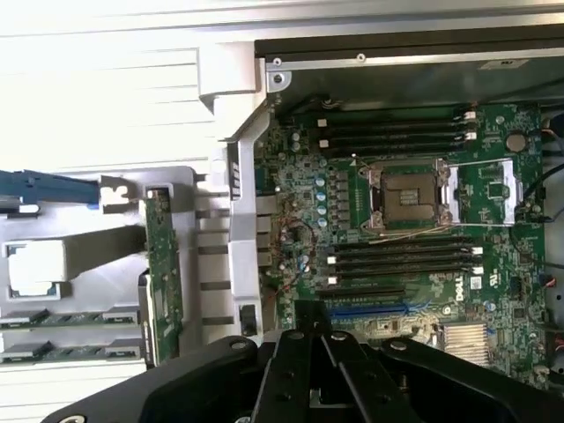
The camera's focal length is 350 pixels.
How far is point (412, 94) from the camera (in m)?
0.318
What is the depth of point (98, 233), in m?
0.289
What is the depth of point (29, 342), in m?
0.369
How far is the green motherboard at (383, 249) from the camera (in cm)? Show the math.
Actual span ≈ 29.0 cm
Edge pixels: (272, 252), (544, 245)
Span in pixels = √((544 - 272)² + (252 - 245)²) = 272 px
Depth = focal length × actual span / span in pixels = 350 × 29.0 / 272 = 37.3 cm
